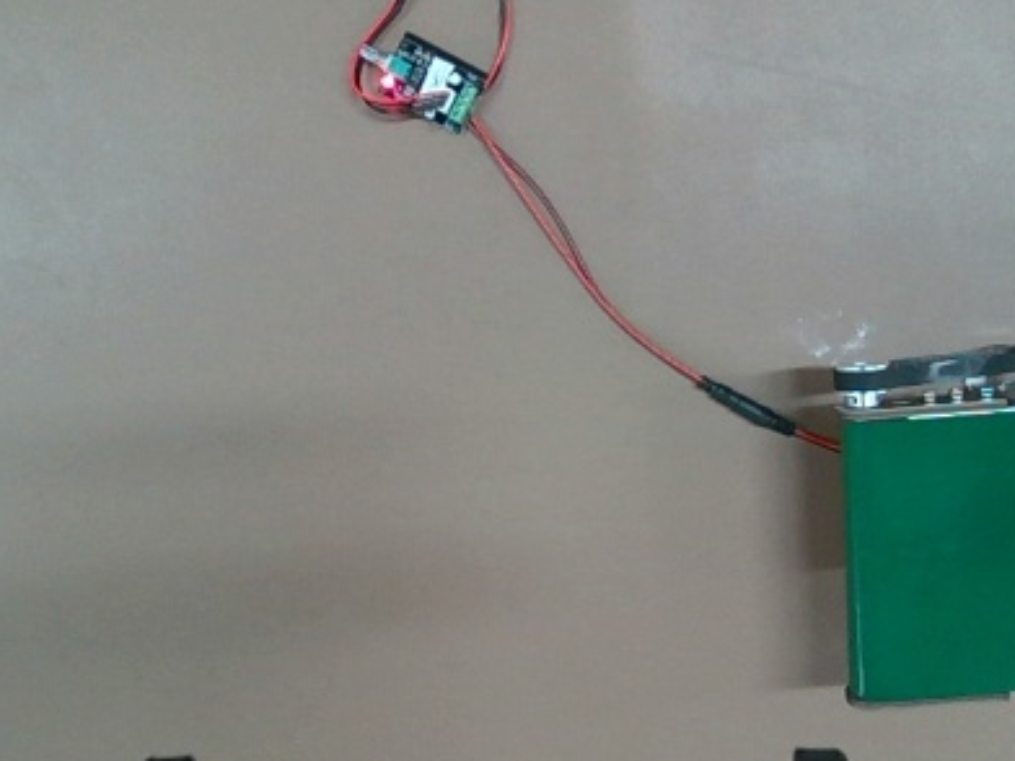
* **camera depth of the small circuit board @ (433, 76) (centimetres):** 52
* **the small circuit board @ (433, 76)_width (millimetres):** 34
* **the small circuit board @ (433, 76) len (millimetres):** 50
